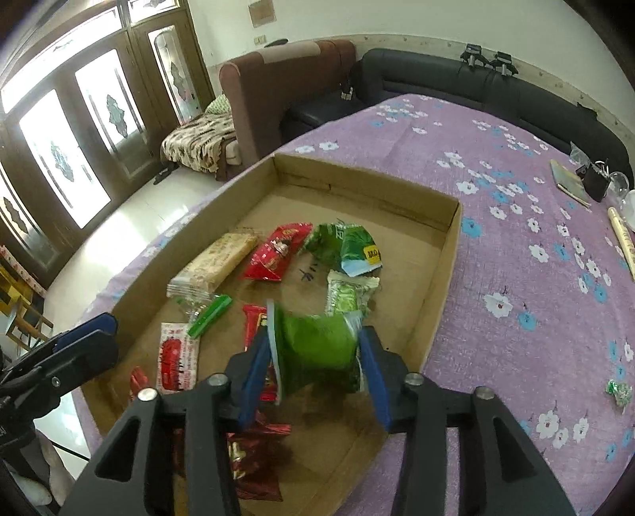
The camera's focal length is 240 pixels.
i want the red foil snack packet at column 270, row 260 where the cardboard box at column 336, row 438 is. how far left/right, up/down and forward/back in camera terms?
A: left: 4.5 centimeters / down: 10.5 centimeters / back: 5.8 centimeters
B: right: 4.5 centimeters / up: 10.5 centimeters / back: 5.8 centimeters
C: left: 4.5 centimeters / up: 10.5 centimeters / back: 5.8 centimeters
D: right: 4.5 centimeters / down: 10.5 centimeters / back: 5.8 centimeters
D
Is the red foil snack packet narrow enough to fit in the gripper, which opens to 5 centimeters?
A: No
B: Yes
B
